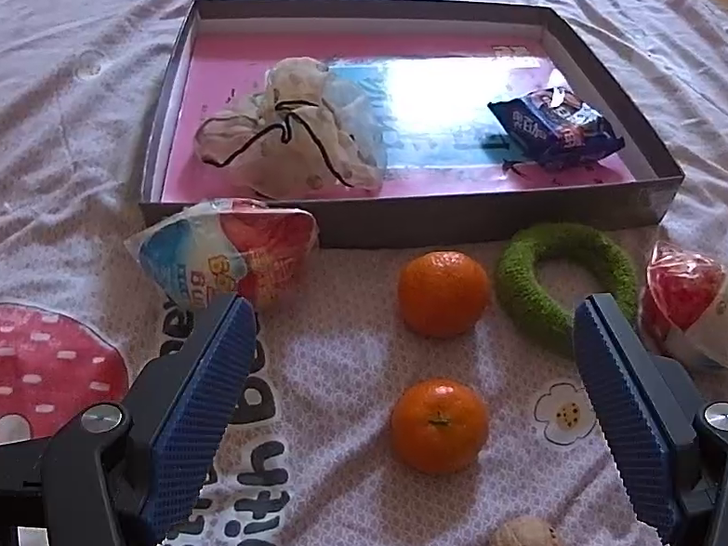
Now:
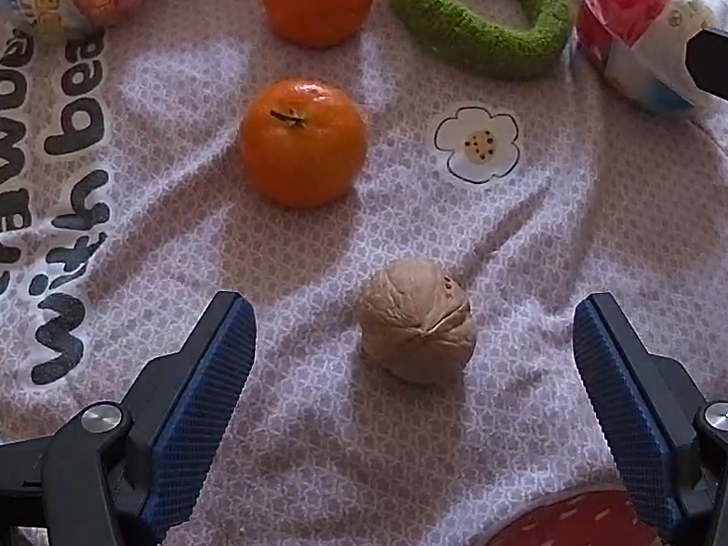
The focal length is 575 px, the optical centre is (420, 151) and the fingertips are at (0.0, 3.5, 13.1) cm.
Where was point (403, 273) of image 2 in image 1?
[525, 532]
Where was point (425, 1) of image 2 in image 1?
[529, 303]
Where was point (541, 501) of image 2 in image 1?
out of view
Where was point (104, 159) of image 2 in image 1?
[278, 432]
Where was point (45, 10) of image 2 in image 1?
[213, 302]
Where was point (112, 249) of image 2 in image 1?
[298, 508]
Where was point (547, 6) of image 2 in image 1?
[620, 292]
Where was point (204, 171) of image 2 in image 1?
[363, 447]
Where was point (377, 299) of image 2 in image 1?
out of view
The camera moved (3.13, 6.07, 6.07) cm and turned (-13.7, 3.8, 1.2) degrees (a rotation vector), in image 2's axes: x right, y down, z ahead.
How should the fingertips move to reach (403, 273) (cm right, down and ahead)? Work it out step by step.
Match in image 1: (525, 532)
Lens distortion: too large to triangulate
Depth by eye: about 13.8 cm
Right of the camera = (x - centre x) * depth / focal length = (403 - 420) * 13.8 / 575 = -0.4 cm
Down from the camera = (y - centre y) * depth / focal length = (273 - 151) * 13.8 / 575 = 2.9 cm
Offset = (right, down, depth) - fingertips = (-0.4, 2.9, 13.8) - (0.0, 3.5, 13.1) = (-0.4, -0.6, 0.7) cm
Between the fingers? maybe
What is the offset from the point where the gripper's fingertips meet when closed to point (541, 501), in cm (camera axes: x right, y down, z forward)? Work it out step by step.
Match in image 1: out of view, so can't triangulate
Depth by eye: about 12.4 cm
Right of the camera: about 3.1 cm
Down from the camera: about 8.9 cm
Offset = (right, down, depth) - fingertips = (3.1, 8.9, 12.4) - (0.0, 3.5, 13.1) = (3.1, 5.4, -0.7) cm
Between the fingers? no
